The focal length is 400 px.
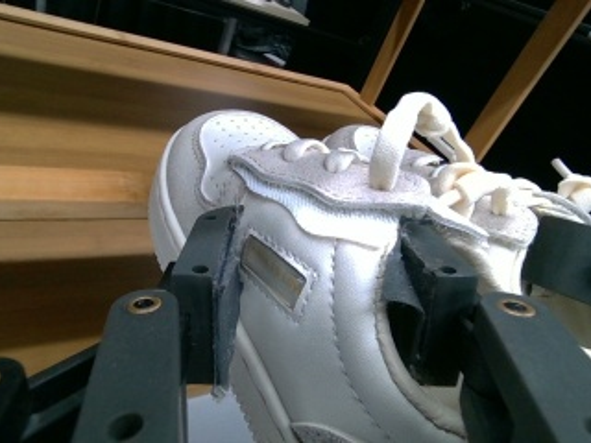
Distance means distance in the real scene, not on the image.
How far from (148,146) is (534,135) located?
1131 mm

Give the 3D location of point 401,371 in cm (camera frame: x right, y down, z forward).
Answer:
(2.1, 3.0, 8.0)

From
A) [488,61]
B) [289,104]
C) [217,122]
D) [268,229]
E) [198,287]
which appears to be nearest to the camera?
[198,287]

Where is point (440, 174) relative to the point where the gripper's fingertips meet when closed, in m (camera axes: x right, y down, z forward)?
(0.044, -0.023, 0.020)

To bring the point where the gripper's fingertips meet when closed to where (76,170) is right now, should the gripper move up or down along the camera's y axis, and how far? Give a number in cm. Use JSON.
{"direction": "up", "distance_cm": 2.8}

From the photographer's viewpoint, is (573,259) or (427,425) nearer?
(427,425)

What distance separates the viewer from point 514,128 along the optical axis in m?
1.11

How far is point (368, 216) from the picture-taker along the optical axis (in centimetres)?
9.6

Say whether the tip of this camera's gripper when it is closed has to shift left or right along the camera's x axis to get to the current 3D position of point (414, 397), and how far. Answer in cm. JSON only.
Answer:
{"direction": "right", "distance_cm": 2.0}

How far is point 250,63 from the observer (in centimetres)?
38.5

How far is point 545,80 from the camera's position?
1.05 m

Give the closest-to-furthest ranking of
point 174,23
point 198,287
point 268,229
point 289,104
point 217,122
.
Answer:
point 198,287
point 268,229
point 217,122
point 289,104
point 174,23

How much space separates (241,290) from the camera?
9.6 centimetres

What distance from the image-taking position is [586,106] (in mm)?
990

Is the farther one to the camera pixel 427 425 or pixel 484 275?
pixel 484 275

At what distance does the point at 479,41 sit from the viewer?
1227mm

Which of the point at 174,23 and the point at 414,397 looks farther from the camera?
the point at 174,23

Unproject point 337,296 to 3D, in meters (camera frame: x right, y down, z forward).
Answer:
(0.009, 0.016, 0.086)

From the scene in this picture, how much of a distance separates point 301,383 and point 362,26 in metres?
1.57

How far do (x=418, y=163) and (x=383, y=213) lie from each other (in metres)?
0.07

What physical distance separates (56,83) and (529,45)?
31.4 cm

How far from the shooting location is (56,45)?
0.26 meters

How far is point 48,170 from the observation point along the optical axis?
15.3 centimetres

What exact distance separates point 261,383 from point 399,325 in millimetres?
33

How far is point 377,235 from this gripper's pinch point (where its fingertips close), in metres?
0.03

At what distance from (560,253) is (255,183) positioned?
0.09 m

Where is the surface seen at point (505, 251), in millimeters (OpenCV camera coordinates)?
(59, 9, 116)
